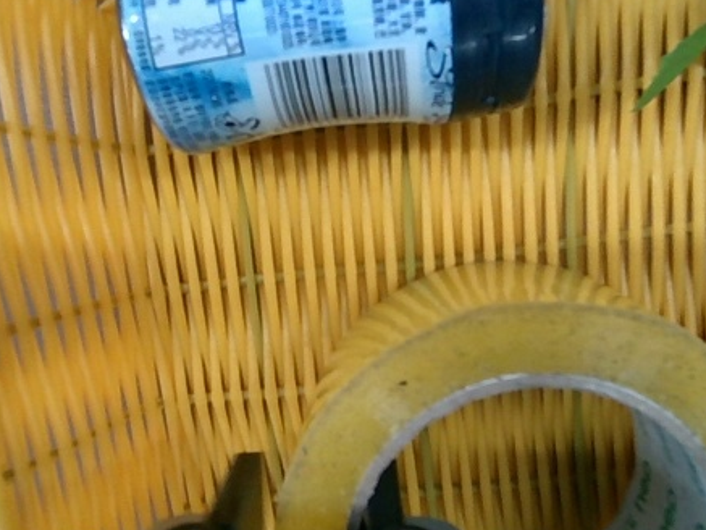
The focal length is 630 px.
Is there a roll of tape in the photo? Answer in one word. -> Yes
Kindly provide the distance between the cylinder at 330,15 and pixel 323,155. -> Around 57 mm
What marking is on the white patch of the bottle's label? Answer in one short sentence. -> It has a barcode made of dark vertical lines.
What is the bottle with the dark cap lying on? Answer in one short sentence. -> It is lying on a yellow woven surface.
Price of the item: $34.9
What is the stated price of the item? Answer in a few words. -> $34.9
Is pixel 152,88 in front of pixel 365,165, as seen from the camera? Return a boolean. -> True
